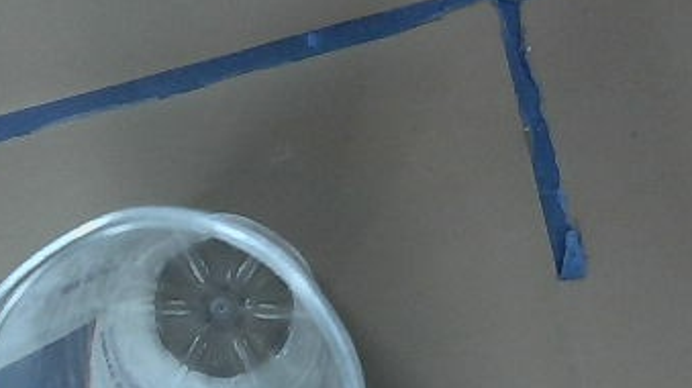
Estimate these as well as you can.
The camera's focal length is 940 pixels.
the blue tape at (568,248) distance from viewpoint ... 382 millimetres
